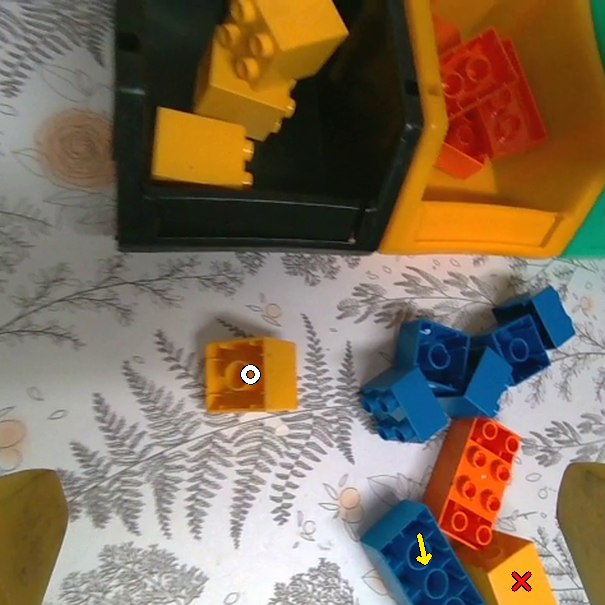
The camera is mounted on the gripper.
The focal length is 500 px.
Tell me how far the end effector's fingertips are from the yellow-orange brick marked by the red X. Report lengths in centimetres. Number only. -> 20.0
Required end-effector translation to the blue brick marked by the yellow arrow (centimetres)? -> 5.5 right, then 13.4 down, then 8.5 forward
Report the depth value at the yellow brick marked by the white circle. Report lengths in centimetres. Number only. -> 21.4
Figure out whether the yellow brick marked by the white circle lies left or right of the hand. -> left
